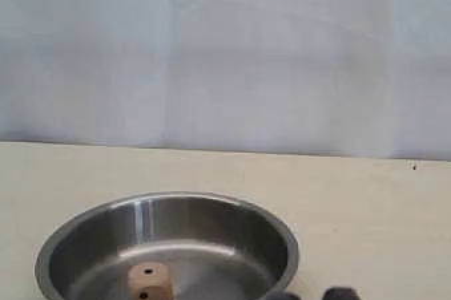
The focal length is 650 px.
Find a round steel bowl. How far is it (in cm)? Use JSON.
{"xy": [229, 252], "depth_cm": 53.0}
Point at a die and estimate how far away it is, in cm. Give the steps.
Position in the image: (149, 278)
Edges: (129, 290), (172, 290)
Apparent span = 172 - 129 = 43 px
True span ≈ 2.8 cm
Distance = focal length · true span / apparent span = 650 · 2.8 / 43 = 42.3 cm
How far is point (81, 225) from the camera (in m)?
0.49
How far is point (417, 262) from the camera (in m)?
0.54
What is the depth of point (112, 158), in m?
0.70
